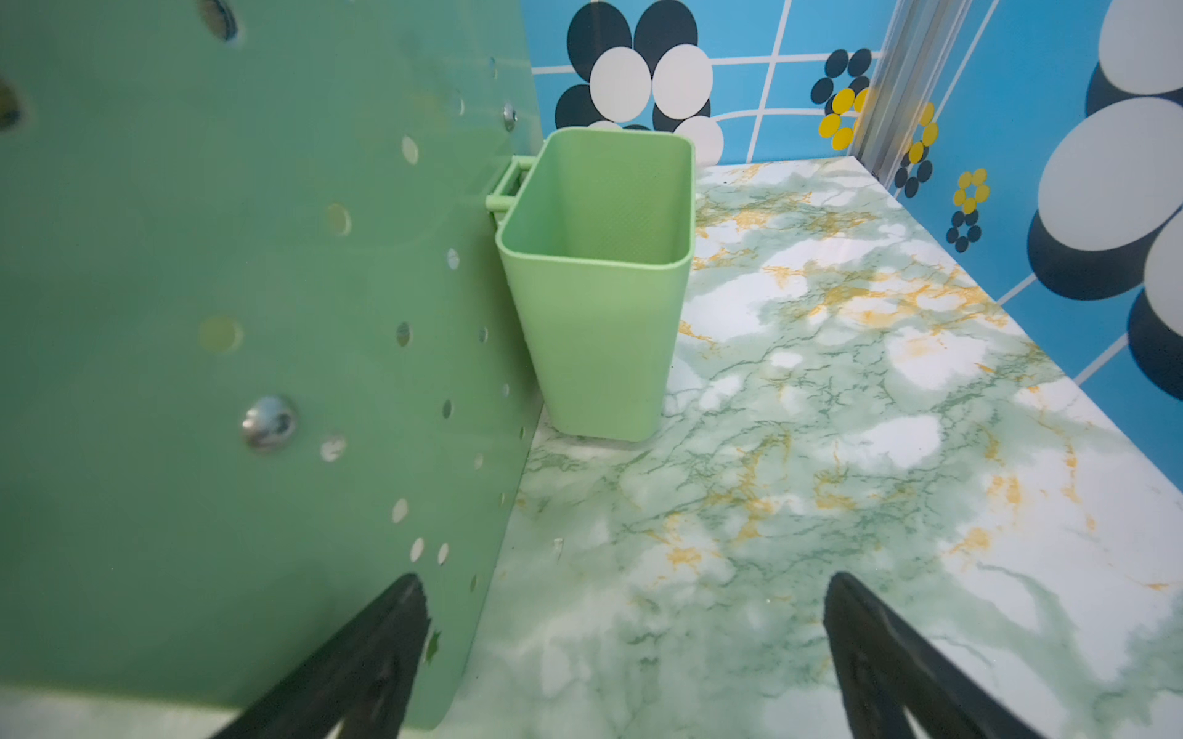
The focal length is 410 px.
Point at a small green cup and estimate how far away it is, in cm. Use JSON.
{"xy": [594, 287], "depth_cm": 13.0}
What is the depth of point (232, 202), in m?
0.063
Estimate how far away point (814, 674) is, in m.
0.148
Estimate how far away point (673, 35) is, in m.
0.365
